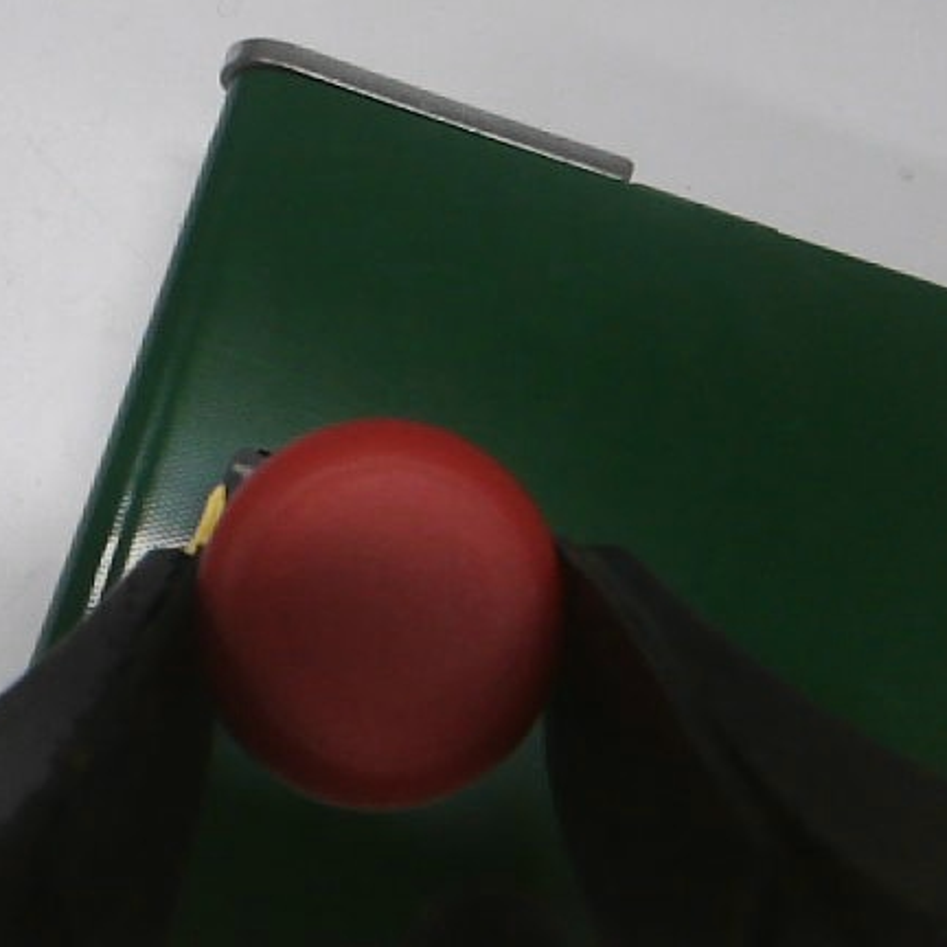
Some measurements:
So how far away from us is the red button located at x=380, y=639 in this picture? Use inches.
Its depth is about 4.3 in.

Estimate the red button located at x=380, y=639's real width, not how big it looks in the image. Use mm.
Somewhere near 38 mm.

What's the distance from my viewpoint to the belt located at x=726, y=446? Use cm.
Around 20.1 cm.

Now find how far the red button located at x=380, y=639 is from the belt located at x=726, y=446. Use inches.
Roughly 4.5 in.

